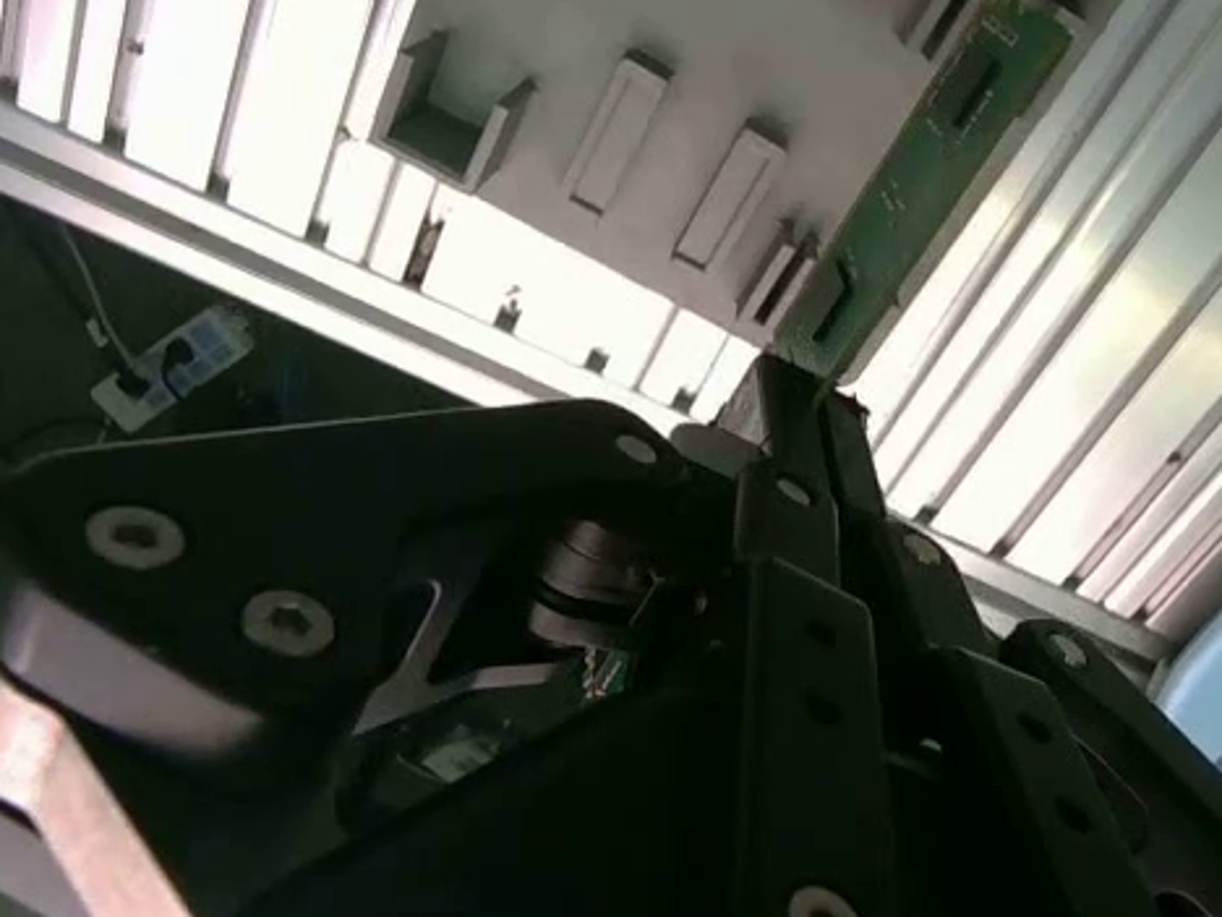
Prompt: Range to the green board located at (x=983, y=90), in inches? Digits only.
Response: 6.0

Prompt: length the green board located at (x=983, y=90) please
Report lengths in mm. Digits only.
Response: 62

